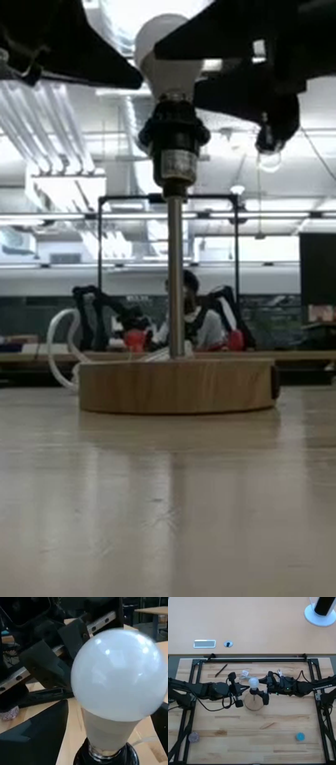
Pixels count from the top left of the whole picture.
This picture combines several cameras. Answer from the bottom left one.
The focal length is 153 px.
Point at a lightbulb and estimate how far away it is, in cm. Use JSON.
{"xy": [120, 686], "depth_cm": 6.8}
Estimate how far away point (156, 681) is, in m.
0.07
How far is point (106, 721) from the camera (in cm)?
7.6
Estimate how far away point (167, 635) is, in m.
3.49
